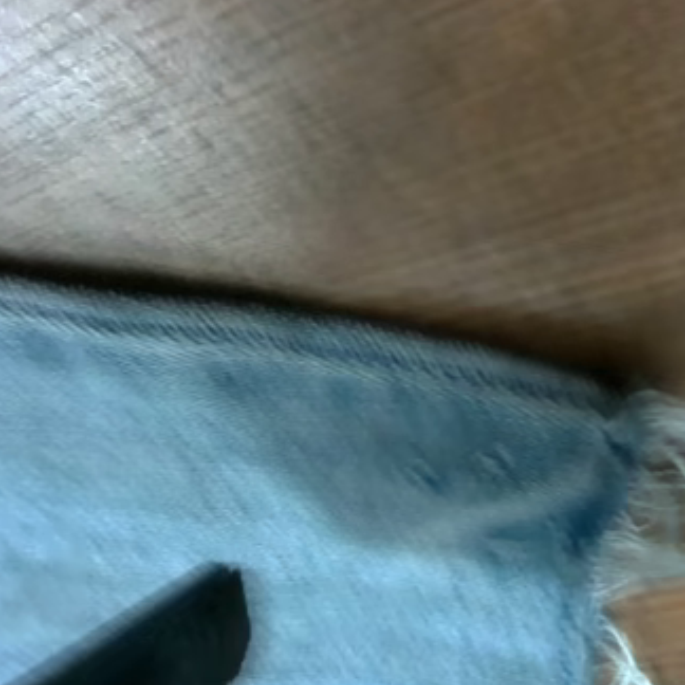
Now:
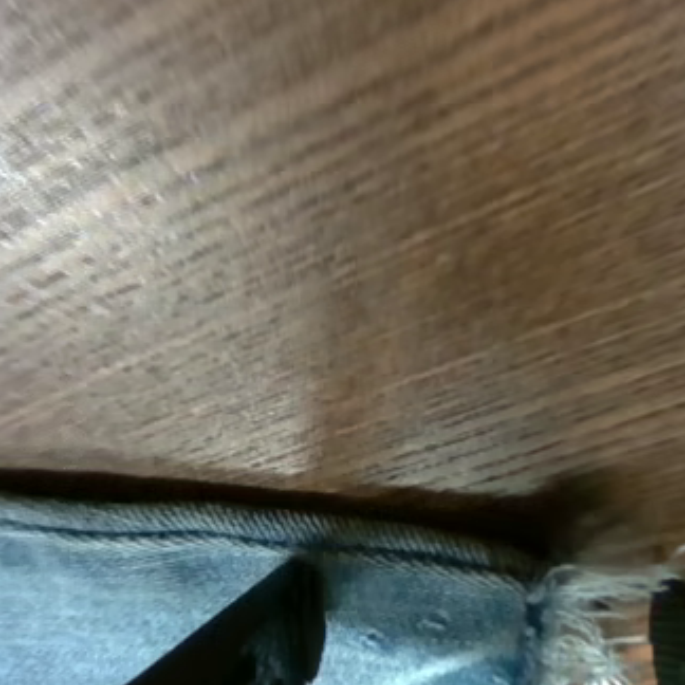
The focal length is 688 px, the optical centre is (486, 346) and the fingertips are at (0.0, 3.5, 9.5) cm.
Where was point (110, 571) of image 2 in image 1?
[142, 370]
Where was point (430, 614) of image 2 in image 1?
[484, 447]
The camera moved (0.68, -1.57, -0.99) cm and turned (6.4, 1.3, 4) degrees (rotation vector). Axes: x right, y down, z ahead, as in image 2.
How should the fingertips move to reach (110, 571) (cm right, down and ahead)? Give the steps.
Same point in image 1: (142, 370)
Lens distortion: small
Corrected for the turn = (142, 370) rotated by (-6.4, -1.3, -4) degrees = (123, 473)
Shift in y = 473 - 571 = -98 px
Pixels from centre = 473 - 346 = 127 px
Depth = (focal length * move down - pixels from centre * move ahead) / shift = (688 * (-1.57) - 127 * (-0.99)) / (-98) = (-1080.16 - (-125.73)) / (-98) = -954.43 / (-98) = 9.7 cm
Right of the camera = (x - centre x) * depth / focal length = (110 - 486) * 9.7 / 688 = -5.3 cm
Down from the camera = (y - centre y) * depth / focal length = (571 - 346) * 9.7 / 688 = 3.2 cm
From the fingertips = (right, down, depth) - fingertips = (-5.3, 3.2, 9.7) - (0.0, 3.5, 9.5) = (-5.3, -0.3, 0.2) cm
Between the fingers? no
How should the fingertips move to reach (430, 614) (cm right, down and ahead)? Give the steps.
Same point in image 1: (484, 447)
Lens distortion: small
Corrected for the turn = (484, 447) rotated by (-6.4, -1.3, -4) degrees = (478, 528)
Shift in y = 528 - 614 = -86 px
Pixels from centre = 528 - 346 = 182 px
Depth = (focal length * move down - pixels from centre * move ahead) / shift = (688 * (-1.57) - 182 * (-0.99)) / (-86) = (-1080.16 - (-180.18)) / (-86) = -899.98 / (-86) = 10.5 cm
Right of the camera = (x - centre x) * depth / focal length = (430 - 486) * 10.5 / 688 = -0.9 cm
Down from the camera = (y - centre y) * depth / focal length = (614 - 346) * 10.5 / 688 = 4.1 cm
From the fingertips = (right, down, depth) - fingertips = (-0.9, 4.1, 10.5) - (0.0, 3.5, 9.5) = (-0.9, 0.6, 1.0) cm
Between the fingers? maybe
